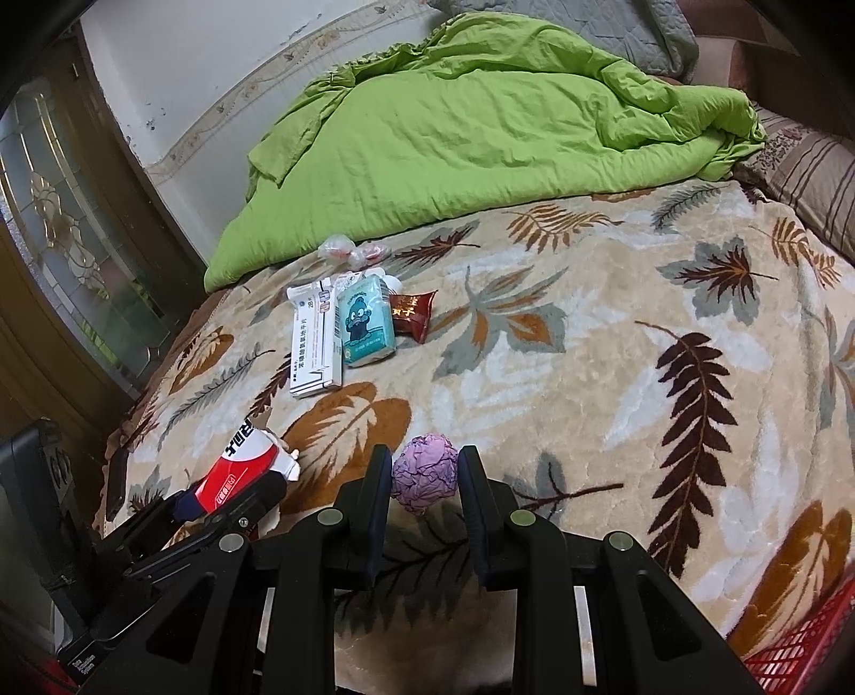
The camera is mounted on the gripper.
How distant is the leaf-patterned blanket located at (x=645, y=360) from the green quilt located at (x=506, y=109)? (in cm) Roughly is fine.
54cm
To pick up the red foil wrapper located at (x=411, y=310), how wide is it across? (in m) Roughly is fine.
0.03m
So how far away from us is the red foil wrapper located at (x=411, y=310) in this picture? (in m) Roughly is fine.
0.30m
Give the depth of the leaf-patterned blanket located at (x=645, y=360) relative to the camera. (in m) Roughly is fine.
0.19m
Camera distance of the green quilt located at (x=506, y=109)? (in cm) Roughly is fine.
45cm
